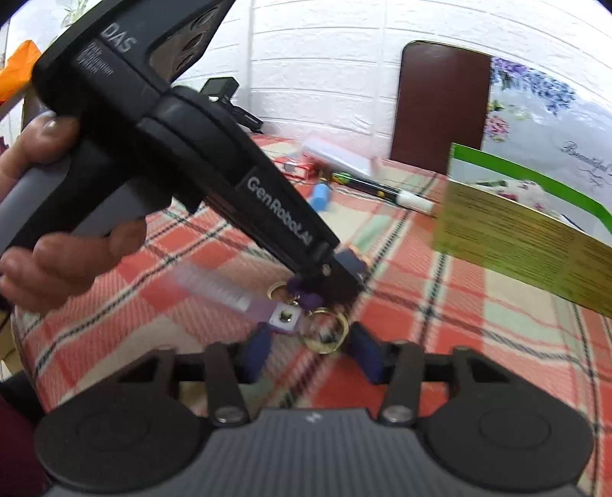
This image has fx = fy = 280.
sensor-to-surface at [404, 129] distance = 46.7 cm
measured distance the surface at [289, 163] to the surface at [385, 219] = 16.8 cm
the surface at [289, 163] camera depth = 37.0 cm
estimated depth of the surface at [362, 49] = 43.1 cm
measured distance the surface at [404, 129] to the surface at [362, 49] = 18.5 cm
